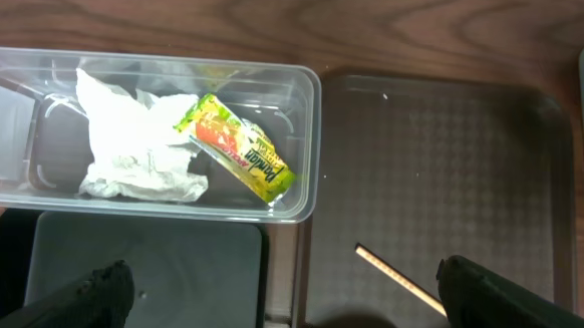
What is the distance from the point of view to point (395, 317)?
355 mm

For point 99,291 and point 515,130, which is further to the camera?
point 515,130

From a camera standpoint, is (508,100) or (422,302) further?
(508,100)

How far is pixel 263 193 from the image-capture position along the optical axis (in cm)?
34.2

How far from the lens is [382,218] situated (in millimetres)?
367

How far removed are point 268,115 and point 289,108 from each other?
0.025 m

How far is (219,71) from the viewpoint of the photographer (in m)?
0.294

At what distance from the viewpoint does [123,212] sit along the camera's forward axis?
27.5 cm

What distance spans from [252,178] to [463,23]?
0.320m

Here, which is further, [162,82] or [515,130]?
[515,130]

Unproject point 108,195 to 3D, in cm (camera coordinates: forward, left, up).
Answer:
(33.2, 19.0, -3.2)

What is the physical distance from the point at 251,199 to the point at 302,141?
87 millimetres

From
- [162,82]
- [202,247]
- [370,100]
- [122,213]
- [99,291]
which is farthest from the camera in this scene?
[370,100]

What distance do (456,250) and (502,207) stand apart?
7.4cm

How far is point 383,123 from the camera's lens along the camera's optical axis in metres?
0.381

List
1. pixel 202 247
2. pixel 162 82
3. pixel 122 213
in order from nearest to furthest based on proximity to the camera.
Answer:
pixel 122 213
pixel 162 82
pixel 202 247

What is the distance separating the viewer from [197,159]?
35.1 centimetres

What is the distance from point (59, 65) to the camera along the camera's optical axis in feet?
0.963

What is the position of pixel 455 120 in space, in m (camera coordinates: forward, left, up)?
(0.385, -0.191, 0.051)

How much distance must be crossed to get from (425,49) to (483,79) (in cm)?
7.7

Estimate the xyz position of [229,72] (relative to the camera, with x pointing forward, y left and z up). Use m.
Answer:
(0.294, 0.057, 0.083)

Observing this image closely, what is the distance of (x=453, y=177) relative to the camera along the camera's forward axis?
0.377m

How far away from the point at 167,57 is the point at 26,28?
238mm
